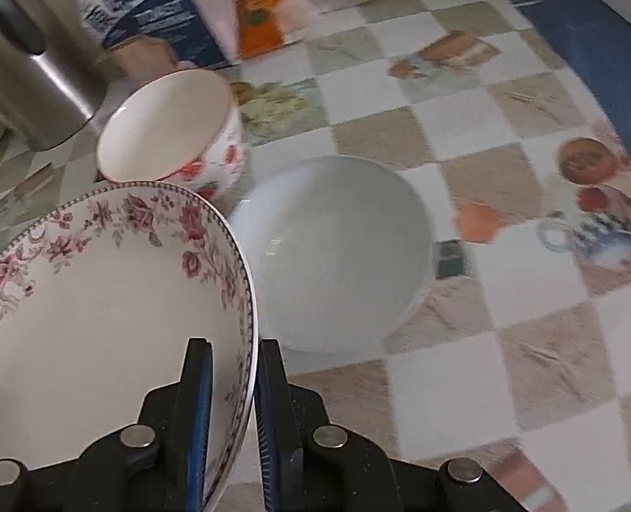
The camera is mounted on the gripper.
**Question:** What is the distance between the camera and the surface at (100, 315)? [cm]
**Answer:** 17.2 centimetres

**Question:** What distance separates the white round bowl at (332, 249) from the camera? [cm]
**Answer:** 25.6 centimetres

**Question:** What is the depth value of the red-patterned bowl at (172, 131)? [cm]
**Answer:** 33.4 centimetres

**Question:** Is the distance from the camera to the surface at (73, 471) smaller than the distance from the camera to the surface at (28, 182)?
**Answer:** yes

**Question:** Quick check: how far is the surface at (468, 285) from the red-patterned bowl at (172, 131)? [cm]
**Answer:** 25.2 centimetres

**Question:** Is it more than 10 centimetres from the camera to the surface at (114, 357)?
**Answer:** yes

